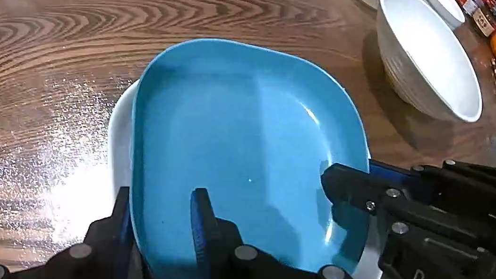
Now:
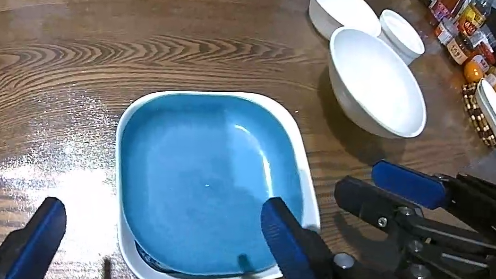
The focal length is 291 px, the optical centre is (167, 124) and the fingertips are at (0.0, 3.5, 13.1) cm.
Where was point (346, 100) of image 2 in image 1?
[401, 72]
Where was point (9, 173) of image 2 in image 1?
out of view
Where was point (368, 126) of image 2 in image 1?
[424, 105]
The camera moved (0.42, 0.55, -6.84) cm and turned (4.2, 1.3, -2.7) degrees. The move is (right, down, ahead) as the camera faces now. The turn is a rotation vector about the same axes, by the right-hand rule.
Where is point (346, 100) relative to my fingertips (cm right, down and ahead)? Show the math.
Same point in image 1: (401, 72)
Lens distortion: too large to triangulate
Estimated depth ≈ 23.0 cm
Right of the camera ≈ 16.4 cm
Down from the camera ≈ -2.1 cm
Offset = (right, down, depth) - fingertips = (16.4, -2.1, 23.0) - (0.0, 3.5, 13.1) = (16.4, -5.6, 9.9) cm
Between the fingers? no
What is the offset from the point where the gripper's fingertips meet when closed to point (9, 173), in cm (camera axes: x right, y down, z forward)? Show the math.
Same point in image 1: out of view, so can't triangulate
Estimated depth ≈ 20.4 cm
Right of the camera ≈ -12.6 cm
Down from the camera ≈ 3.9 cm
Offset = (right, down, depth) - fingertips = (-12.6, 3.9, 20.4) - (0.0, 3.5, 13.1) = (-12.6, 0.4, 7.3) cm
Between the fingers? no
